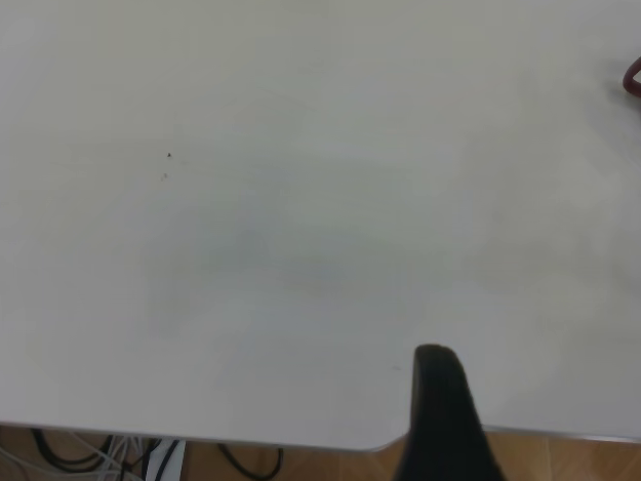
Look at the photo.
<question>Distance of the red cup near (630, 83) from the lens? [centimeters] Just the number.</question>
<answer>59.2</answer>
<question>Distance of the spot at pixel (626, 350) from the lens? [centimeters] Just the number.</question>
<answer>49.5</answer>
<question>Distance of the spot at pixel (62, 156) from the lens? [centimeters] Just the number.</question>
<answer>56.4</answer>
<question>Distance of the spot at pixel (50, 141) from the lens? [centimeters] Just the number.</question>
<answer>57.2</answer>
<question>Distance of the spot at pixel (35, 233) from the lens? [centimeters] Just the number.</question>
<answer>52.8</answer>
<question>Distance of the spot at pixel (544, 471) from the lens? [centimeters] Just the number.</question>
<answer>144.8</answer>
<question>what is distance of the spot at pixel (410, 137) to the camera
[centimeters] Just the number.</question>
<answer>58.6</answer>
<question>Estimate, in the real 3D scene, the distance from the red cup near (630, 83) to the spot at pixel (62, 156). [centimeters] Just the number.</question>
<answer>52.4</answer>
